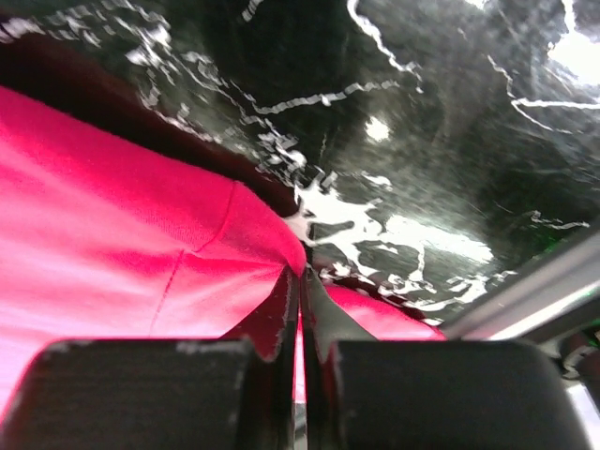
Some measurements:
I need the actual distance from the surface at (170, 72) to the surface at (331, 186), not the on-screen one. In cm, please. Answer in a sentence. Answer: The surface at (170, 72) and the surface at (331, 186) are 5.6 cm apart.
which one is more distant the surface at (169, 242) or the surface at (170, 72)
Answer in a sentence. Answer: Between the surface at (169, 242) and the surface at (170, 72), the one lying at greater depth is the surface at (169, 242).
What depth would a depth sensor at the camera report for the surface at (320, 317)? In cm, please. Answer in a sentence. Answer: The picture puts the surface at (320, 317) at a depth of 9.4 cm.
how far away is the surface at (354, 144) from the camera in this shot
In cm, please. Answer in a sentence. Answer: The estimated depth of the surface at (354, 144) from the camera is 10.7 cm.
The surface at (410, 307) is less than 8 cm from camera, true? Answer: no
